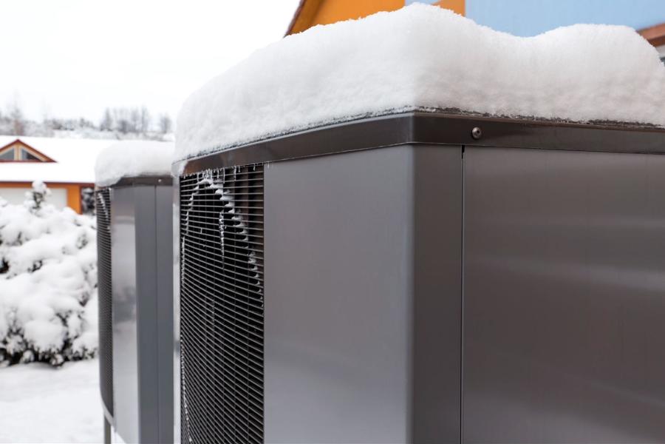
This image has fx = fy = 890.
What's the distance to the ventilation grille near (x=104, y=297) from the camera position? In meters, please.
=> 4.00 m
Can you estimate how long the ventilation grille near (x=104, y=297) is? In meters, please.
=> 1.01 m
